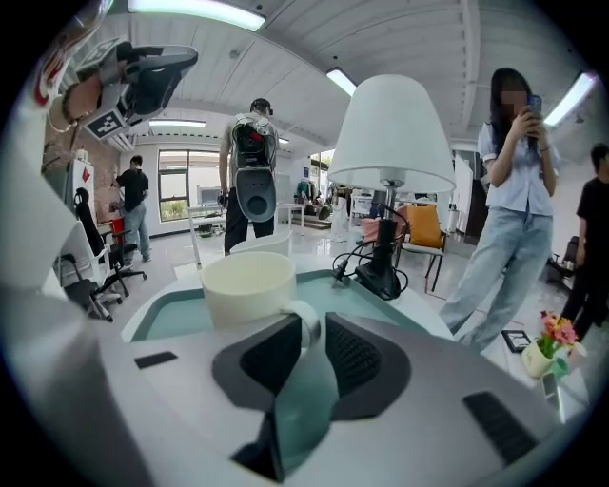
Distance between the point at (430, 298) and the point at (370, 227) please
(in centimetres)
128.3 centimeters

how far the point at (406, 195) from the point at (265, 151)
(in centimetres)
307.0 centimeters

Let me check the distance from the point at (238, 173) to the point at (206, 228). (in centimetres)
324.6 centimeters

